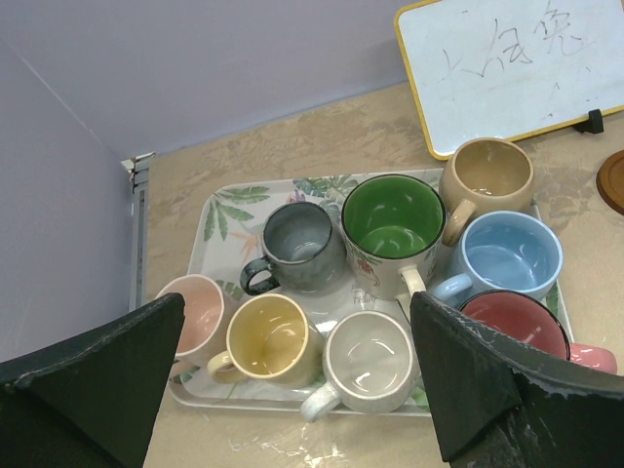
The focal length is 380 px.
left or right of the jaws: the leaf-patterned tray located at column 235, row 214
left
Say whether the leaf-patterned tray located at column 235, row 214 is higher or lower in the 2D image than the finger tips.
higher
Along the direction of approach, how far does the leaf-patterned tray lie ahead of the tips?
13 inches
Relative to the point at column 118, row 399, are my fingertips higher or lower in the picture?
higher
